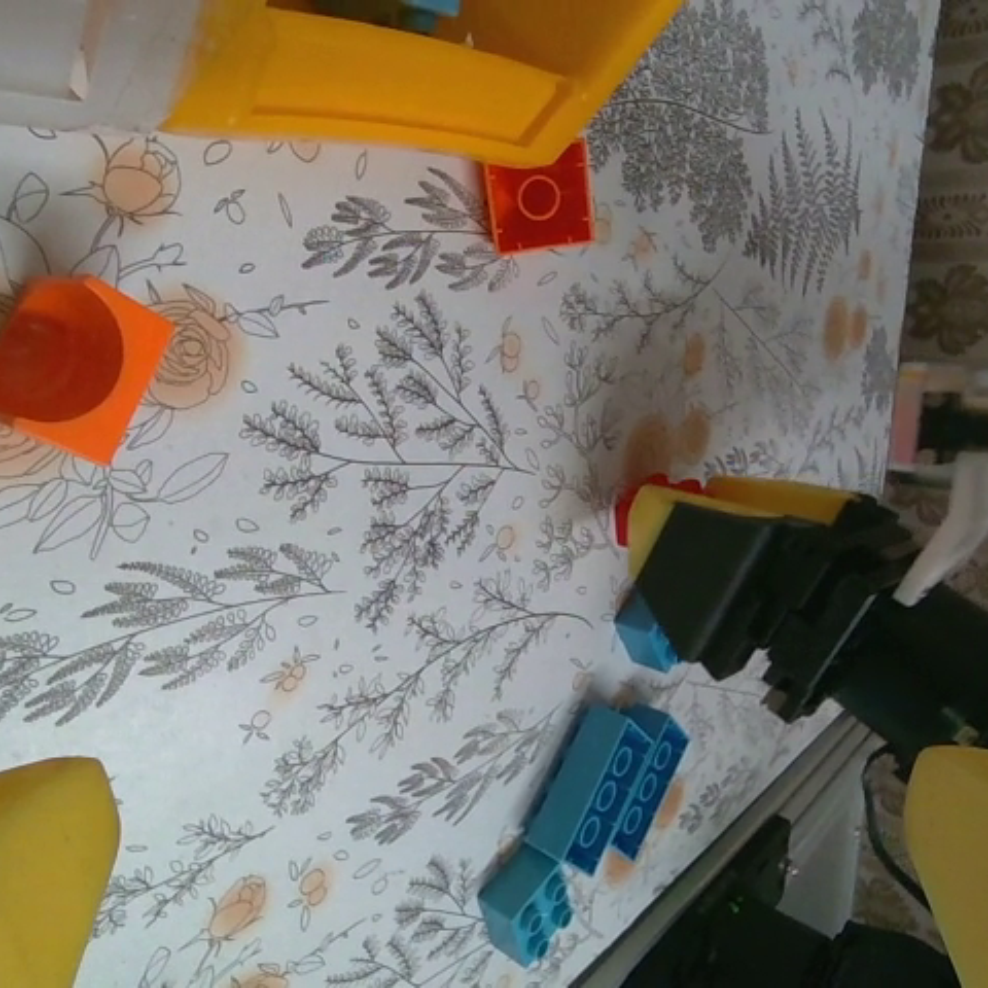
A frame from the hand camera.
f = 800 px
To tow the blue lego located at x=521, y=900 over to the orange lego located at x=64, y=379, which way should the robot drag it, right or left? Left.
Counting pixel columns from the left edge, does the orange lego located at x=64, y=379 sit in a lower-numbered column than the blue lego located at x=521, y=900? Yes.
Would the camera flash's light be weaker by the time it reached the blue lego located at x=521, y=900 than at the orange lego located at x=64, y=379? Yes.
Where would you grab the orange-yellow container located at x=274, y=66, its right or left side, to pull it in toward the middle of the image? Right.
